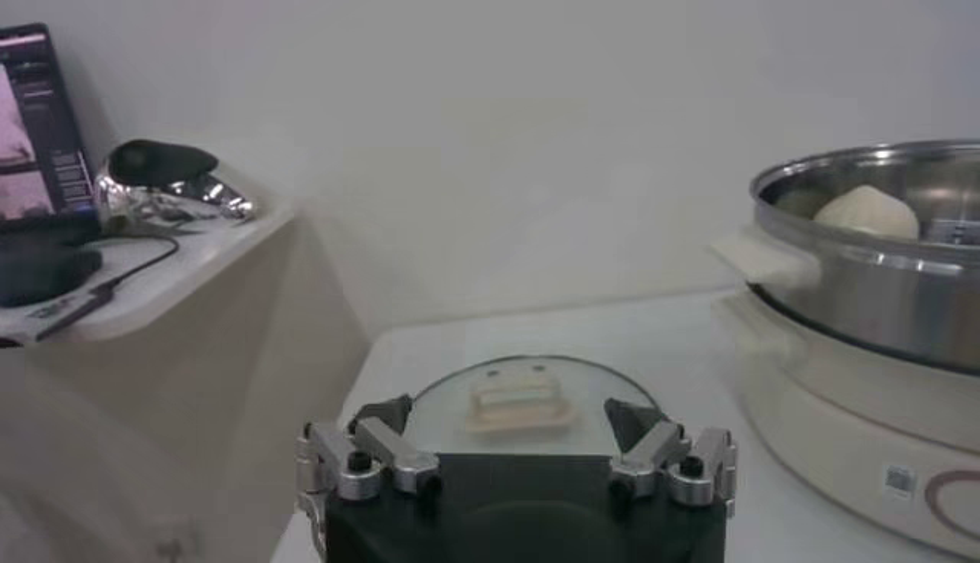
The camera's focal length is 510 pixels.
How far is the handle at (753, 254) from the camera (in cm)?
35.2
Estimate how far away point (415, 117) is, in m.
0.642
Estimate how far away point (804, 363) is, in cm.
36.1
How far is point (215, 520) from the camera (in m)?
0.923
